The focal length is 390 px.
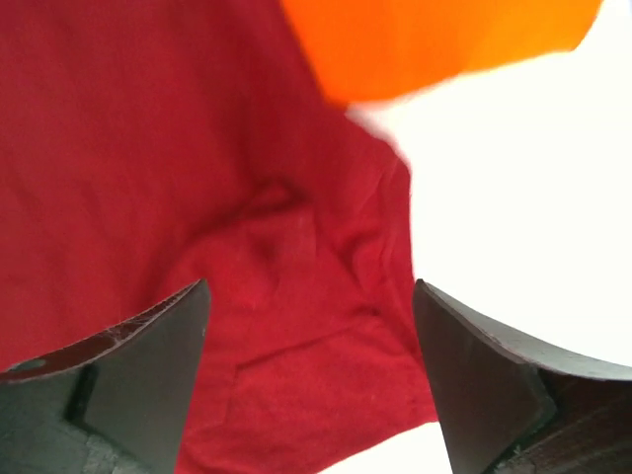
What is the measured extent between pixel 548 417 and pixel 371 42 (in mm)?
181

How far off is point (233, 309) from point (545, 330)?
26.2 centimetres

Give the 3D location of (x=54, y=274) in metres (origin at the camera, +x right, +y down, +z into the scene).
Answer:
(-0.134, 0.019, 0.198)

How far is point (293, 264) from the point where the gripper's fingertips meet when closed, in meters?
0.095

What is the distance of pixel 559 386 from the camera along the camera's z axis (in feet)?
0.199

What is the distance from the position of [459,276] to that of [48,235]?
265 millimetres

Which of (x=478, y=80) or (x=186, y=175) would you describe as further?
(x=478, y=80)

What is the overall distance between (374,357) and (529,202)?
168mm

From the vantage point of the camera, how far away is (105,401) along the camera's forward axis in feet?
0.250

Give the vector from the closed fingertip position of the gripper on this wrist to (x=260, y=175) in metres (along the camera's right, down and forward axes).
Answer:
(-0.030, -0.058, 0.078)

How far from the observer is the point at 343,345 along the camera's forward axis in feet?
0.879

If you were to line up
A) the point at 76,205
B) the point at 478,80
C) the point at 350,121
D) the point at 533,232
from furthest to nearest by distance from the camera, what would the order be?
the point at 533,232 → the point at 478,80 → the point at 350,121 → the point at 76,205

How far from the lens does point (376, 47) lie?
193 millimetres

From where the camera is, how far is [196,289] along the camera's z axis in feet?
0.442

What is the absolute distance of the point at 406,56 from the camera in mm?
201

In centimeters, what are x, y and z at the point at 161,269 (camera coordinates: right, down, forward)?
(-8.3, 1.7, 20.8)

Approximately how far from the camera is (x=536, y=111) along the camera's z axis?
0.926 feet

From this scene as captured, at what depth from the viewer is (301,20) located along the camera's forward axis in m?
0.184

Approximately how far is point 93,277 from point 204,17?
15.0 centimetres

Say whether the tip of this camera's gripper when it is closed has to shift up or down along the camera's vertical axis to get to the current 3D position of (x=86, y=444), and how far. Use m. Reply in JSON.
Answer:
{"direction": "down", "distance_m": 0.017}

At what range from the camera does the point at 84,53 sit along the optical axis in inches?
7.85

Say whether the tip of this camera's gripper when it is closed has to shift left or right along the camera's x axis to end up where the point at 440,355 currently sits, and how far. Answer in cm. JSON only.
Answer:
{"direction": "right", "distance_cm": 4.1}

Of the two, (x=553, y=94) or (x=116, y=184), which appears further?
(x=553, y=94)

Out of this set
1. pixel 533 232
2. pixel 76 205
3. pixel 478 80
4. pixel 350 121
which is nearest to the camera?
pixel 76 205

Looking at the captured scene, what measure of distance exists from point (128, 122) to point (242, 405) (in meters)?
0.188

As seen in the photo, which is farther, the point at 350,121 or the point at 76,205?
the point at 350,121

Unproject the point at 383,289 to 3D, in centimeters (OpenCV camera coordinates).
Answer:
(4.9, 3.6, 27.1)
